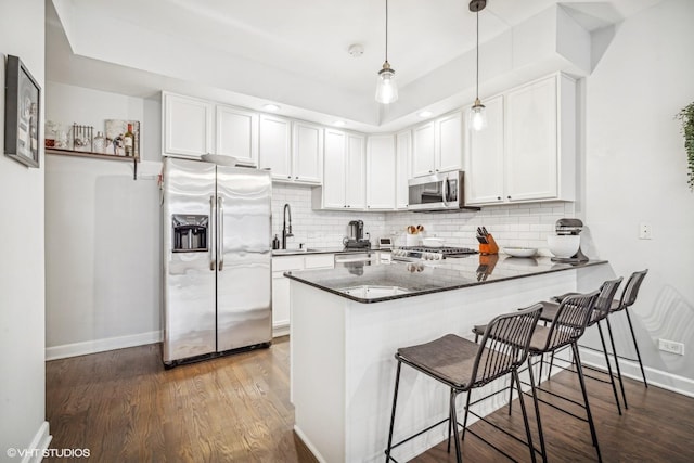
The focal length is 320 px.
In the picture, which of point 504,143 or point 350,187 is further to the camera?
point 350,187

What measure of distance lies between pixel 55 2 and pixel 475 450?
12.0ft

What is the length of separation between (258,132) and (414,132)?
1965mm

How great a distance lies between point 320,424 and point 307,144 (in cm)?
318

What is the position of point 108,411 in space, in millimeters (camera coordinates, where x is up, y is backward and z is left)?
(-1164, -2098, 1539)

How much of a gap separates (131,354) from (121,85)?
2537mm

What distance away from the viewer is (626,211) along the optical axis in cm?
264

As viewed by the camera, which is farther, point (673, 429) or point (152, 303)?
point (152, 303)

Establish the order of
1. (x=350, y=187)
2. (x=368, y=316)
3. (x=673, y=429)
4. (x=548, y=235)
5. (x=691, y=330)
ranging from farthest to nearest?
(x=350, y=187) > (x=548, y=235) > (x=691, y=330) > (x=673, y=429) > (x=368, y=316)

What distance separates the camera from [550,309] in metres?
2.17

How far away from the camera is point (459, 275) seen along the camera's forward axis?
1.88 meters

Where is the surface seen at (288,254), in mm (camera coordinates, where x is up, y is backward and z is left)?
(-249, -3549, 635)

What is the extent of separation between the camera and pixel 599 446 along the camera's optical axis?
176cm

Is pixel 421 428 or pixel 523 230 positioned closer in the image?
pixel 421 428

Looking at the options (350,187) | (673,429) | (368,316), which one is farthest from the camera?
(350,187)

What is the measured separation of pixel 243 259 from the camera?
3.12 metres

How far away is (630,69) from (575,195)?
41.6 inches

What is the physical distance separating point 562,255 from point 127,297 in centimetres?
411

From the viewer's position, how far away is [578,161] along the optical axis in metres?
2.92

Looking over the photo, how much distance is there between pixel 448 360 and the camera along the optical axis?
1.42 m

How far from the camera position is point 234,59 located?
3227mm

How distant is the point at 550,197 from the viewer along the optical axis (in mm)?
2830

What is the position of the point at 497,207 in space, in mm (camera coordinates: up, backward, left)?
(264, -3596, -1665)
